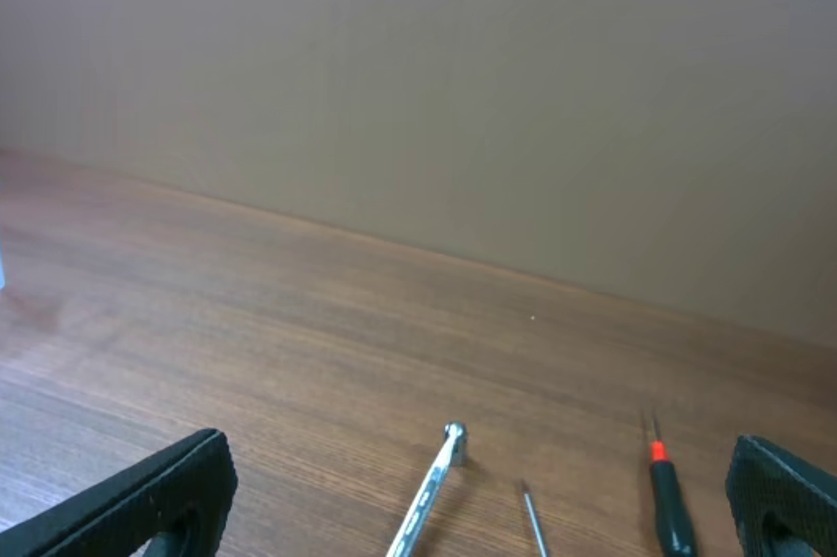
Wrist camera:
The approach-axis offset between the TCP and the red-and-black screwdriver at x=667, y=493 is 172 millimetres.
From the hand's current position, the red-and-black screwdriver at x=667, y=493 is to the right.
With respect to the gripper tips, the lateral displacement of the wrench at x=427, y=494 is 32 millimetres to the left.
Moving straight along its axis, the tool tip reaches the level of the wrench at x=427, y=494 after 145 millimetres.
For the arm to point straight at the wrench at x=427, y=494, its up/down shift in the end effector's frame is 171 millimetres down.
